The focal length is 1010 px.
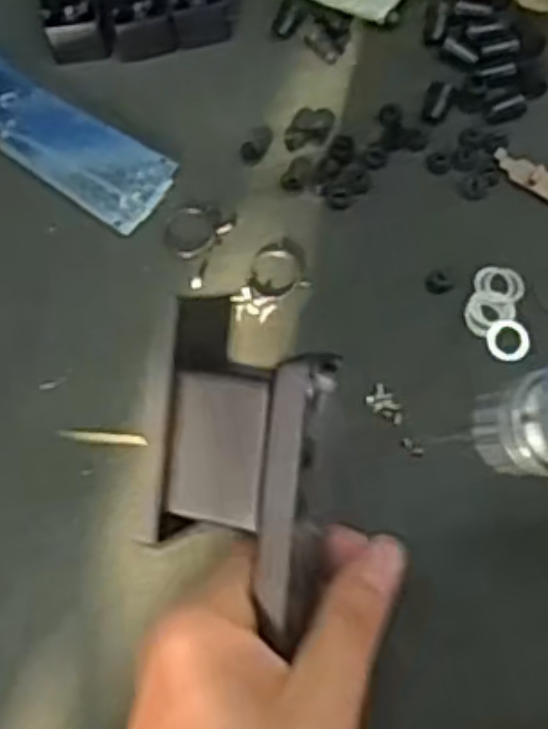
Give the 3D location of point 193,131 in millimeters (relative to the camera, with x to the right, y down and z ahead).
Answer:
(-40, -116, 499)

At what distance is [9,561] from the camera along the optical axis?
0.444 meters

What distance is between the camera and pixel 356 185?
490mm

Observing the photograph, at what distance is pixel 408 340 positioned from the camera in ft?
1.534

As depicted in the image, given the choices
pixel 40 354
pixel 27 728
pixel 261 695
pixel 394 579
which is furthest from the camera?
pixel 40 354

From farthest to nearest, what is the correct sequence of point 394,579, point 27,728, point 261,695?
point 27,728 → point 394,579 → point 261,695

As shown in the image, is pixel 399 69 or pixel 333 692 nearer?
pixel 333 692

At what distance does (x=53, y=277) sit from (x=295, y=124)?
138 millimetres

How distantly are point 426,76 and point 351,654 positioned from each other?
300 millimetres

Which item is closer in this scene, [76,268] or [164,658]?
[164,658]

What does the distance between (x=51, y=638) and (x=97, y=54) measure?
28.7cm

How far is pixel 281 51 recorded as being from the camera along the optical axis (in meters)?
0.512

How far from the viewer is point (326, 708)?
12.67 inches

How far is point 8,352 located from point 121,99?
0.460 feet

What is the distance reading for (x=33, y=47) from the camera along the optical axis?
0.527m

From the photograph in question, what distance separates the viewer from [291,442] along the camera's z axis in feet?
1.077

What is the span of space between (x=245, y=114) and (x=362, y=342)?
13.3cm

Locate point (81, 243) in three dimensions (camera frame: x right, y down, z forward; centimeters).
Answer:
(-9.2, -5.8, 48.7)

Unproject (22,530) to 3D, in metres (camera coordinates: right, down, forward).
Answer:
(-0.107, 0.070, 0.447)

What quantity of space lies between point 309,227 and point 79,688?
0.226m

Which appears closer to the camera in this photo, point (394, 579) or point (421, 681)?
point (394, 579)

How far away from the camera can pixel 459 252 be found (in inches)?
18.84

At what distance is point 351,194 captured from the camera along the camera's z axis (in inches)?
19.25
